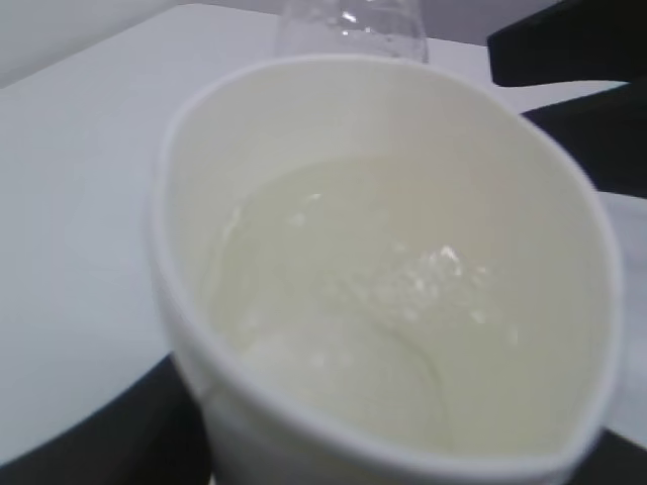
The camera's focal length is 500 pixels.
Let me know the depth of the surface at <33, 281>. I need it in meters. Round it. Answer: Approximately 0.24 metres.
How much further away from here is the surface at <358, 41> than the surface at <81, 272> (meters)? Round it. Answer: Estimated 0.24 metres.
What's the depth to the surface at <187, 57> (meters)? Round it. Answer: The surface at <187, 57> sits about 0.45 metres away.
